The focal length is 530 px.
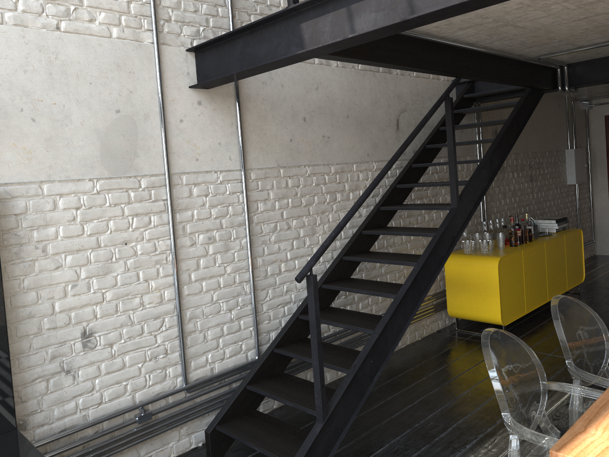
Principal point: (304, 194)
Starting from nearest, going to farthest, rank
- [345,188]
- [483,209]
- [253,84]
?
1. [253,84]
2. [345,188]
3. [483,209]

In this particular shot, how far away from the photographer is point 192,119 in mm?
3333

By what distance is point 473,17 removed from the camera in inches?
118

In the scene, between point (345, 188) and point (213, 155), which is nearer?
point (213, 155)

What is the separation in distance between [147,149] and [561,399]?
126 inches

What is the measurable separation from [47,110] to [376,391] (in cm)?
293

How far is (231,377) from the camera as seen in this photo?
3.50 metres

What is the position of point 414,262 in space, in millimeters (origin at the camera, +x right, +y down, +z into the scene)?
(738, 454, 3520)

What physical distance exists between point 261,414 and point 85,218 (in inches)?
62.3

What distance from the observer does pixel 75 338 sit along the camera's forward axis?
2807 mm

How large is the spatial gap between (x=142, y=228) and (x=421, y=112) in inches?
121

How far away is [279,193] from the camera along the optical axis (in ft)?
12.6

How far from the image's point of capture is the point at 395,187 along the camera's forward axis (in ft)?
14.6

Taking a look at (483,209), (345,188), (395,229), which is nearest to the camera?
(395,229)

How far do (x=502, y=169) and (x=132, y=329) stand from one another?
4.81m

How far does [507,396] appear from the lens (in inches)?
80.8

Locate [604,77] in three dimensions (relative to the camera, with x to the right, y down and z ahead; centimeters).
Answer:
(260, -101, 457)

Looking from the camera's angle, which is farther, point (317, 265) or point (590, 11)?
point (317, 265)

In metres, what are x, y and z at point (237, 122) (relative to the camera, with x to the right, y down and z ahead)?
(-0.45, -0.49, 3.56)

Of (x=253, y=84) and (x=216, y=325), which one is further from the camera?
(x=253, y=84)

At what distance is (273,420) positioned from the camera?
10.3 ft

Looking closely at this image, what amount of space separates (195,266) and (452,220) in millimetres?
1817

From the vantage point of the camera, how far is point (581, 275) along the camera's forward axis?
6255 millimetres
